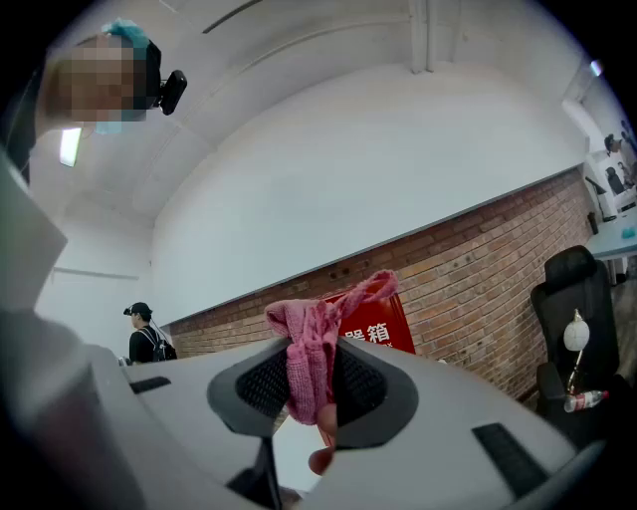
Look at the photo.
Where along the depth axis is the red box at pixel column 373, row 324, counting from the camera, in m? Format: JSON
=> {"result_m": 0.331}
what's the real distance the pink cloth at pixel column 311, row 354 to the red box at pixel column 373, row 324
Measure in m. Format: JSON
=> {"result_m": 0.298}
Depth to the pink cloth at pixel column 311, row 354, please. Measure in m. Format: JSON
=> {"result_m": 0.086}
